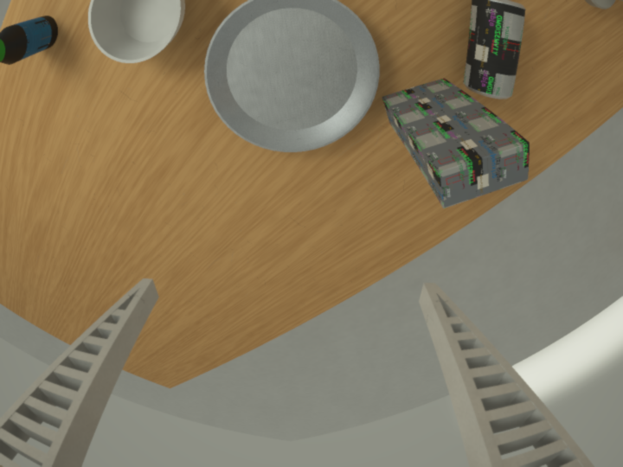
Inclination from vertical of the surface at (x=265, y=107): 90 deg
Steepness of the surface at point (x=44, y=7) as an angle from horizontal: 0 deg
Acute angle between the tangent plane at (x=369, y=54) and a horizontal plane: 49 deg
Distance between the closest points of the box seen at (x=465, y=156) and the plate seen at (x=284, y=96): 1.8 centimetres
